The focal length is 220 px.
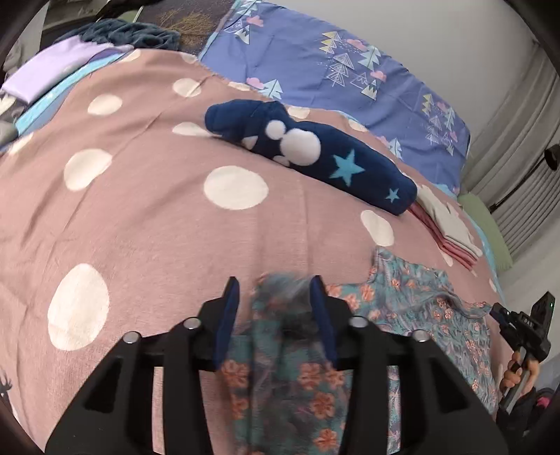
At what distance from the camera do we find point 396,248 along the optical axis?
261 mm

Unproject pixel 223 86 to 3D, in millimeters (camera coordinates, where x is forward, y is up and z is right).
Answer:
(452, 358, -137)

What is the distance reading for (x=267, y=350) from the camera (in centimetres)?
11.9

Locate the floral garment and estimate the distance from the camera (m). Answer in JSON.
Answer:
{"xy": [413, 308], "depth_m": 0.197}

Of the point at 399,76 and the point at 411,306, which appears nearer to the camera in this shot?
the point at 411,306

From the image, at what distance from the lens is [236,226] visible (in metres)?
0.192

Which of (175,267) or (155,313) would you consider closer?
(155,313)

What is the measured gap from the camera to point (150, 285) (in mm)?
132

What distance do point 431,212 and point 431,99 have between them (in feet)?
2.991

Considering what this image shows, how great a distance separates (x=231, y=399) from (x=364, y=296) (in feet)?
0.491

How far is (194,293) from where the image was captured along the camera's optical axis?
142 millimetres

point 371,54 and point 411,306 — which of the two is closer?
point 411,306

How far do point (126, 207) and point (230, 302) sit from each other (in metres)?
0.146

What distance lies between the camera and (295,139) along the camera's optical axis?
29.9 cm

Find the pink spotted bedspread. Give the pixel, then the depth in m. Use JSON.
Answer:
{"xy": [147, 217], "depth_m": 0.164}

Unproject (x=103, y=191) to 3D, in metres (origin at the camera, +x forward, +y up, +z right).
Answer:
(0.167, 0.036, -0.180)

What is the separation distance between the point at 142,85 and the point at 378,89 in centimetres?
92.1

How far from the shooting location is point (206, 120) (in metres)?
0.299

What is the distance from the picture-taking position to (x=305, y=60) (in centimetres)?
68.7
